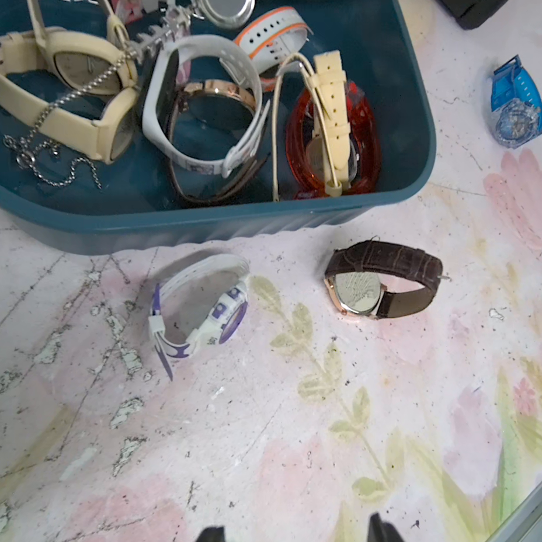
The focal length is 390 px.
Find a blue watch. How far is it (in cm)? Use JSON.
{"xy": [516, 103], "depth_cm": 35.1}
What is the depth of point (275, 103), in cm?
21.4
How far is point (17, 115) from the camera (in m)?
0.18
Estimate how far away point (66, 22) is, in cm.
21.3
